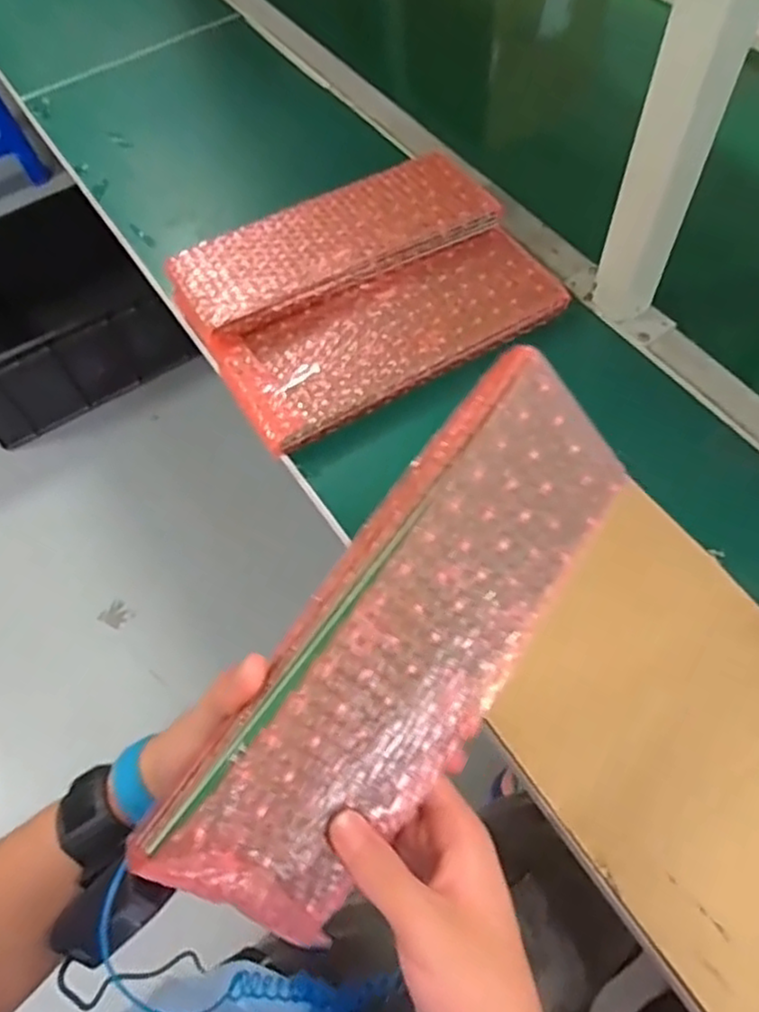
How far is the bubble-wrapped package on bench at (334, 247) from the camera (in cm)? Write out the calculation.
Edge pixels: (179, 307), (475, 180)
True size ≈ 28.3 cm
Apparent size = √((475 - 179)² + (307 - 180)²) = 322 px
Focal length ≈ 680 px
Depth = focal length · true size / apparent size = 680 · 28.3 / 322 = 59.8 cm
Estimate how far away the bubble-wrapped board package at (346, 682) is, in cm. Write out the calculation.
Edge pixels: (581, 409), (213, 903)
True size ≈ 29.9 cm
Apparent size = √((581 - 213)² + (903 - 409)²) = 616 px
Depth = focal length · true size / apparent size = 680 · 29.9 / 616 = 33.0 cm
